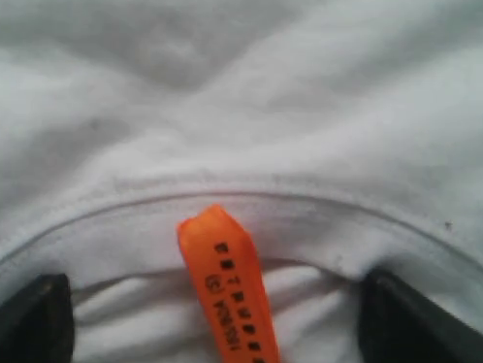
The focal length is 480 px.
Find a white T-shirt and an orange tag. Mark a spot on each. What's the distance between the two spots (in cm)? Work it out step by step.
White T-shirt: at (86, 107), depth ~ 10.5 cm
Orange tag: at (219, 254), depth ~ 10.1 cm
Difference in the image plane ~ 4.3 cm
Depth difference = 10.5 - 10.1 = 0.4 cm
Distance = sqrt(difference in the image plane**2 + depth difference**2) = sqrt(4.3**2 + 0.4**2) = 4.3 cm
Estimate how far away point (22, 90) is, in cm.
10.5
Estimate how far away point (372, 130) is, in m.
0.106
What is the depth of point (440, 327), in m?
0.089
